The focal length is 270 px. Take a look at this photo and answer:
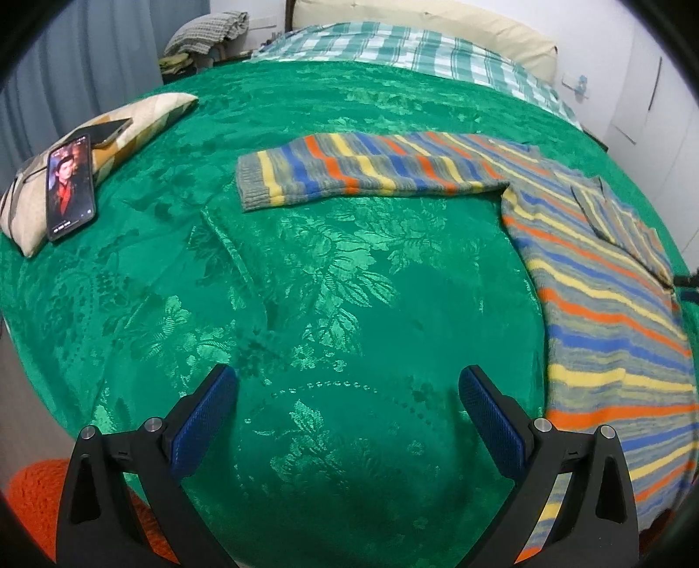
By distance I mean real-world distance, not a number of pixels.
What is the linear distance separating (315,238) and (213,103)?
0.426m

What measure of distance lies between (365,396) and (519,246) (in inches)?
6.23

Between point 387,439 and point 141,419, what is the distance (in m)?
0.119

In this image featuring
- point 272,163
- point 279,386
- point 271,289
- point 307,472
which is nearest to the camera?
point 307,472

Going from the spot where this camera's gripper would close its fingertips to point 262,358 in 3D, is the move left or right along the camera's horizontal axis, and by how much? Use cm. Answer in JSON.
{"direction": "left", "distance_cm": 3.9}

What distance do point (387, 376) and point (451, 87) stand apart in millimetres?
821

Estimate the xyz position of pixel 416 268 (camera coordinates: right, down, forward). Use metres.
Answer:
(0.042, -0.014, 0.158)

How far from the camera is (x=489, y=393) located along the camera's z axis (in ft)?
0.274

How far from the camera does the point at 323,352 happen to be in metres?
0.125

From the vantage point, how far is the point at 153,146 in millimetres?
274

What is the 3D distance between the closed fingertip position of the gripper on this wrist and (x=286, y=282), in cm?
5.3

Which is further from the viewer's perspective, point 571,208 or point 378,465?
point 571,208

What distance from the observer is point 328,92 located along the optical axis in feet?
1.184

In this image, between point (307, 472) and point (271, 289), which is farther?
point (271, 289)

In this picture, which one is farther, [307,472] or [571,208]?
[571,208]

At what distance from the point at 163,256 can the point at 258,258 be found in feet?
0.239

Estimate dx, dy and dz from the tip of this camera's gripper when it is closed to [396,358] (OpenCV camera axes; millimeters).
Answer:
(24, -3, -5)

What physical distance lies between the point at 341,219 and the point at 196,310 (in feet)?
0.361

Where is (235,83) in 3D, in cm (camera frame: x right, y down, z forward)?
(-25.3, -47.3, 44.5)

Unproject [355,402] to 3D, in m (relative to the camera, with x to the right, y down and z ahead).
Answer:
(0.004, 0.049, 0.112)

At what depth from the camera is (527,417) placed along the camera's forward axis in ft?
0.214

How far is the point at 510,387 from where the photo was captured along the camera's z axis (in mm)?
116

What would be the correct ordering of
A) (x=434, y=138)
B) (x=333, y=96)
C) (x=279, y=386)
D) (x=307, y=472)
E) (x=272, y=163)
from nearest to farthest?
(x=307, y=472) → (x=279, y=386) → (x=272, y=163) → (x=434, y=138) → (x=333, y=96)

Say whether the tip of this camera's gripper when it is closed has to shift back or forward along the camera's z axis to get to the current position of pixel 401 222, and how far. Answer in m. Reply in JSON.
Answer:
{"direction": "forward", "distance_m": 0.050}

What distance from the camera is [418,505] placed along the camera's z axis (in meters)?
0.087

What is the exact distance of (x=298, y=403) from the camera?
11.0 cm

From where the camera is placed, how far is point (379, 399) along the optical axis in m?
0.114
